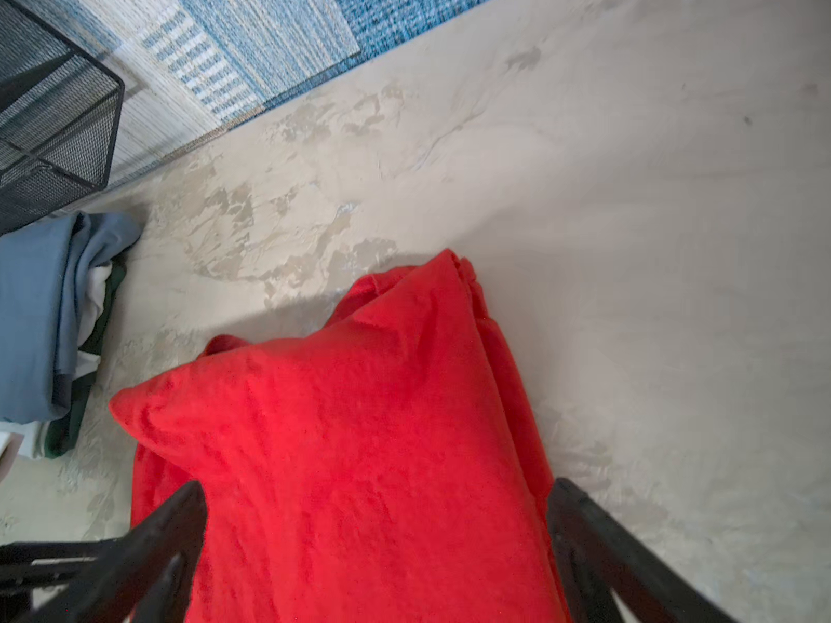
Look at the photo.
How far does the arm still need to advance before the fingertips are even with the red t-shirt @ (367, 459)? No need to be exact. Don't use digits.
seven centimetres
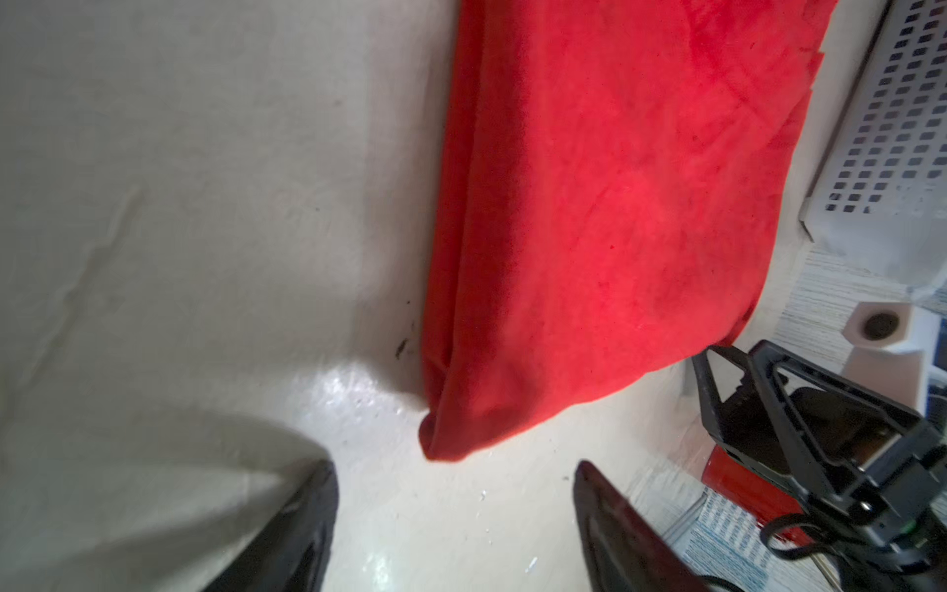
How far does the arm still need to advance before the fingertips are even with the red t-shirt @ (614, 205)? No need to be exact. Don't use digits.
five centimetres
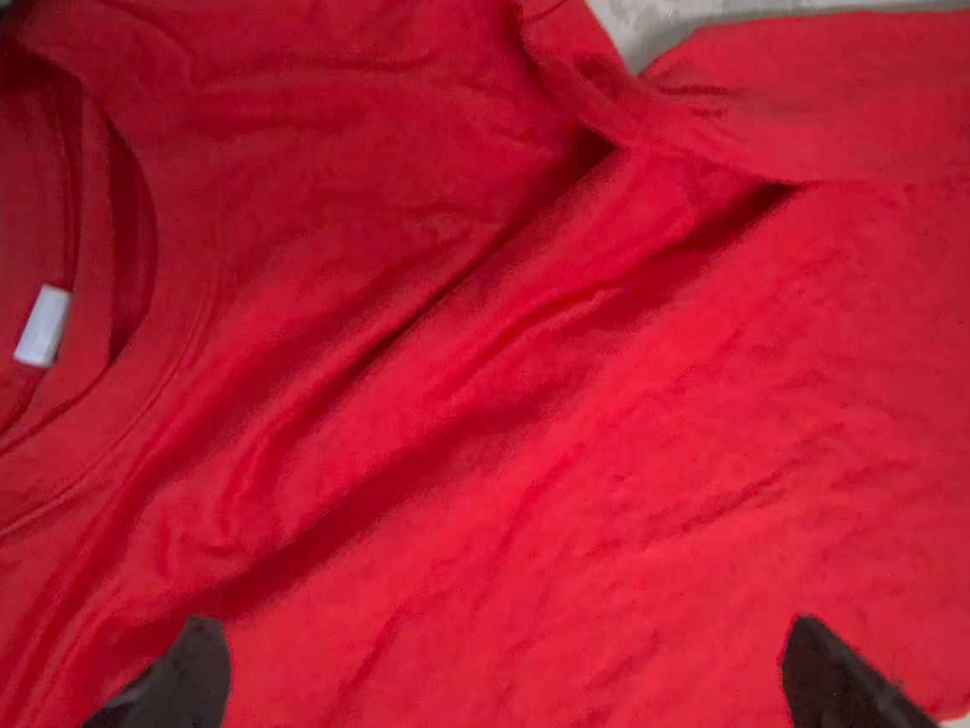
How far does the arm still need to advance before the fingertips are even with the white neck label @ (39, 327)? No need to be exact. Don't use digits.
twelve centimetres
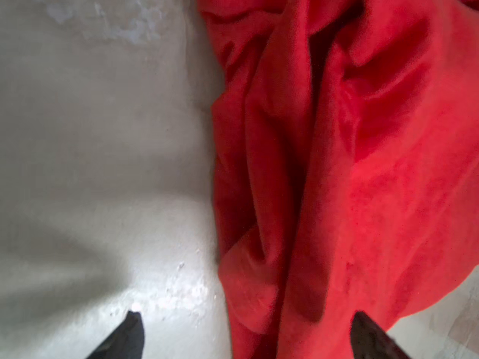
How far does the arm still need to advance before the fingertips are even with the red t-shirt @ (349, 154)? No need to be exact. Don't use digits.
two centimetres
